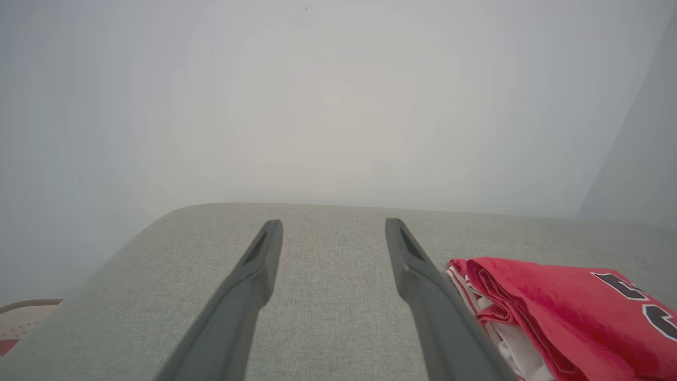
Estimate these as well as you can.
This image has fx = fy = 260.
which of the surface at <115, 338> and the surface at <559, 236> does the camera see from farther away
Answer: The surface at <559, 236>.
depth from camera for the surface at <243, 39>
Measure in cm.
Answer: About 52.2 centimetres.
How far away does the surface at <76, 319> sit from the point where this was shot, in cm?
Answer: About 25.8 centimetres.
